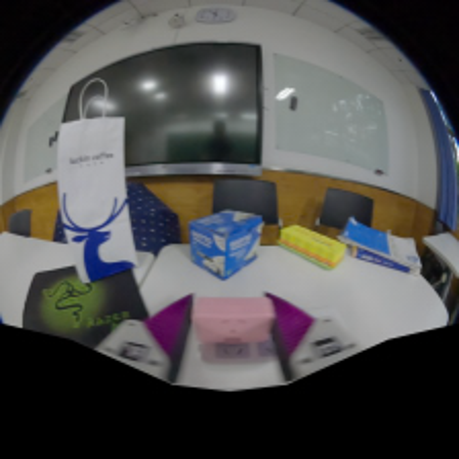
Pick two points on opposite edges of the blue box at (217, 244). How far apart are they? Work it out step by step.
Real size: about 13.1 cm
Edge pixels: (191, 244), (259, 244)
Size in the image = 259 - 191 = 68 px
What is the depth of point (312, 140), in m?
1.249
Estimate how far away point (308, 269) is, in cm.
33.9
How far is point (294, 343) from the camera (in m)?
0.082
